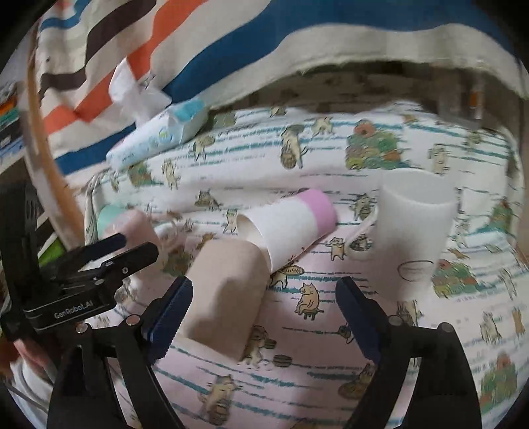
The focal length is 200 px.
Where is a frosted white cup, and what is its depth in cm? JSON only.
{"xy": [283, 228], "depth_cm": 21.0}
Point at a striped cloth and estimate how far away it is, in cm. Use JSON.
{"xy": [177, 58], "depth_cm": 24.2}
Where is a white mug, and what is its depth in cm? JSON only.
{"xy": [414, 213], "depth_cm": 11.7}
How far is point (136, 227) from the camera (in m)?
0.241
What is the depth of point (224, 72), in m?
0.251
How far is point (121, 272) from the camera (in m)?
0.122
